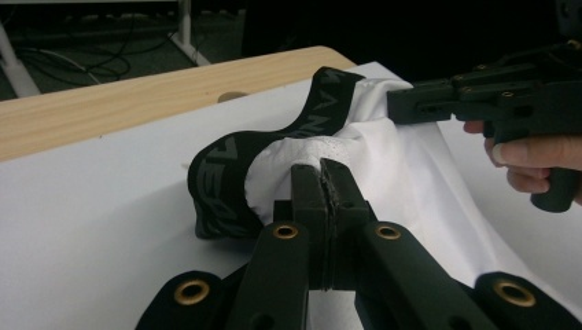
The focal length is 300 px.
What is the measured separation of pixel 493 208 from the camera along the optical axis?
0.30 m

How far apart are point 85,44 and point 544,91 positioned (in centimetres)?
177.6

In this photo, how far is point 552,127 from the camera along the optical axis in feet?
0.53

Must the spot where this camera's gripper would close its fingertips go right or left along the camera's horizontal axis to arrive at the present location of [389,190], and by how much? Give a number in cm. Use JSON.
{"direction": "right", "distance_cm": 3.9}

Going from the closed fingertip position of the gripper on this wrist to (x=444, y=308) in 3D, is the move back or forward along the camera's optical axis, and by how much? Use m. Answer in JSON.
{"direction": "back", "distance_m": 0.064}

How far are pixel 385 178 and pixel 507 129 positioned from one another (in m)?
0.09

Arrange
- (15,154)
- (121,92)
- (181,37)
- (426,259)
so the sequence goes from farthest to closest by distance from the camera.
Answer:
(181,37), (121,92), (15,154), (426,259)

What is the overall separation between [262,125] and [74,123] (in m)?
0.17

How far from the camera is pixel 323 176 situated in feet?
0.36

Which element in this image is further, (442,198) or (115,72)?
(115,72)

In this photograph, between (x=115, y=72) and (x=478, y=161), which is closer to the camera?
(x=478, y=161)

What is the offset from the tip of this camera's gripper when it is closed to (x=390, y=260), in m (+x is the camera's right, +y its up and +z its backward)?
(0.010, -0.013, 0.052)

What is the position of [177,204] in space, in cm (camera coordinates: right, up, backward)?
(-7.8, -2.8, -20.8)

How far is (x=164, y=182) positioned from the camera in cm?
21.8

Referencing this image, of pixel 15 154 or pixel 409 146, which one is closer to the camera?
pixel 409 146

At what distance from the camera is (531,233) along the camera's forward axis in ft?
0.94

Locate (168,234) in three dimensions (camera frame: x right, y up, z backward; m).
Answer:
(-0.078, -0.045, -0.191)

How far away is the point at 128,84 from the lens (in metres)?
0.32

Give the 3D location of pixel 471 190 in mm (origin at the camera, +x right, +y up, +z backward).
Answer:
(189, -27, -307)

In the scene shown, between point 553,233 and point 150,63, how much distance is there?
5.270 feet

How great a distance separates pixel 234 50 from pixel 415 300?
1.77 m

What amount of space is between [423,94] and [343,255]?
14.4 cm

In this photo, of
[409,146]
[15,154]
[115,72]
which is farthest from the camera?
[115,72]

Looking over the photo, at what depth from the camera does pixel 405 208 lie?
0.15 metres

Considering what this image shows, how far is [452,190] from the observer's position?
0.18 meters

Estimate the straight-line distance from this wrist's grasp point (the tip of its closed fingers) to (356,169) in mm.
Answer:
36

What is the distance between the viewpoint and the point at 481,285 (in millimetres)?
57
